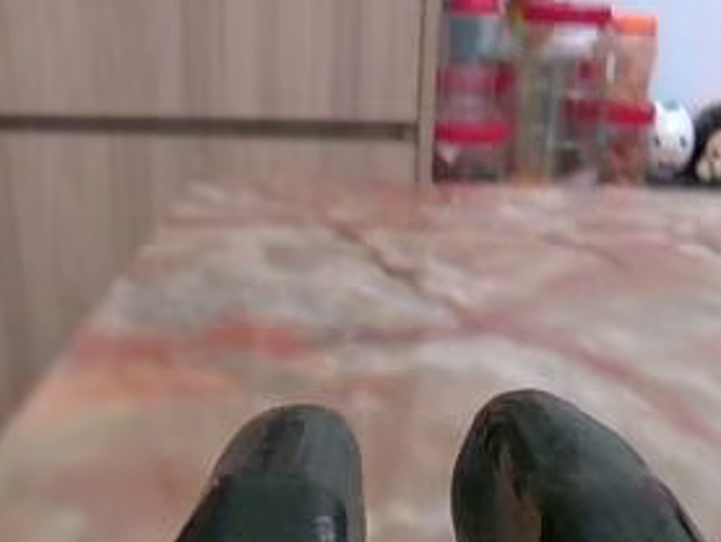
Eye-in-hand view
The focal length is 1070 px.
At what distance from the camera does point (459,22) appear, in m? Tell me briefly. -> Looking through the camera, point (459,22) is about 1.391 m away.
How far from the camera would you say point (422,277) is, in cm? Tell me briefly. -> Point (422,277) sits 63.3 cm from the camera.
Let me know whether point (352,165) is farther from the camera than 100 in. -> nope
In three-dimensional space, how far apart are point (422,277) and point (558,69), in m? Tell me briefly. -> As the crow flies, point (422,277) to point (558,69) is 0.910 m.
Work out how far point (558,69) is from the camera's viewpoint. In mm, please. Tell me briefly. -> Point (558,69) is at a depth of 1469 mm.
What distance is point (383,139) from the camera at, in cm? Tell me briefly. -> Along the camera's viewing axis, point (383,139) is 115.0 cm out.
